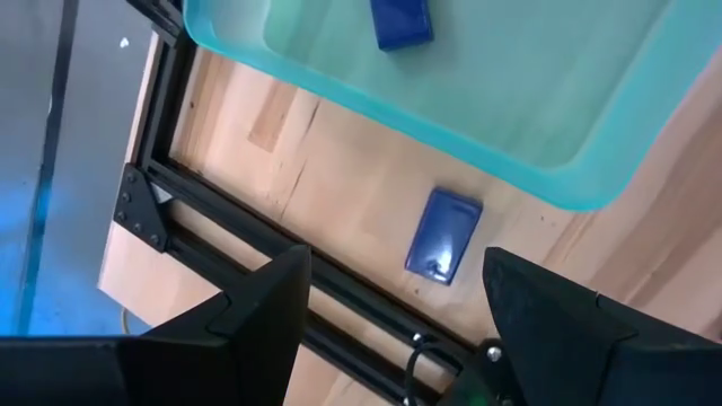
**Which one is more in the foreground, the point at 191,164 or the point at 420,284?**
The point at 420,284 is the nearer one.

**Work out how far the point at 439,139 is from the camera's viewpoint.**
0.253 m or so.

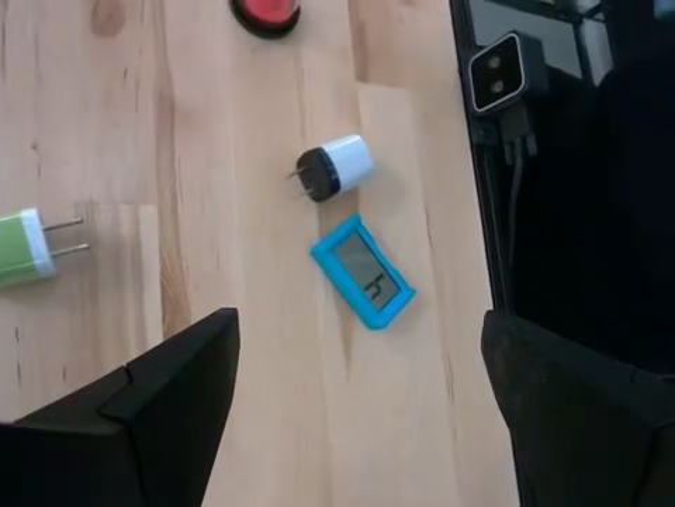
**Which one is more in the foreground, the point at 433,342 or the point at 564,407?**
The point at 564,407 is the nearer one.

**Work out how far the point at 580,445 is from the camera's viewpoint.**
0.073 m or so.

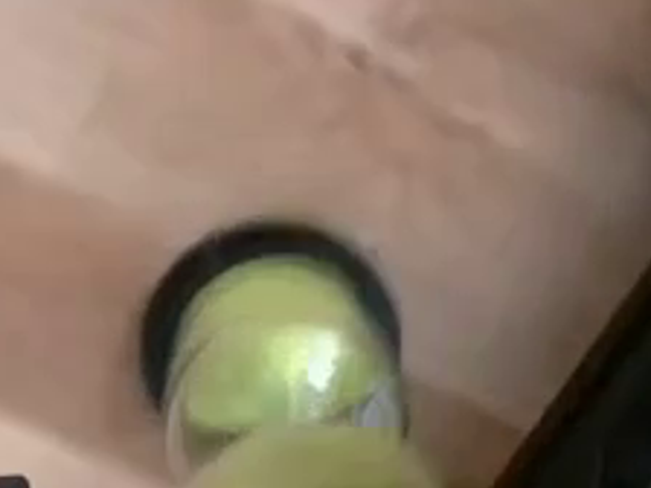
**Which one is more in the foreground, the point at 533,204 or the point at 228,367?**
The point at 228,367 is the nearer one.

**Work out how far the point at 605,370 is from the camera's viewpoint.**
0.183 m or so.

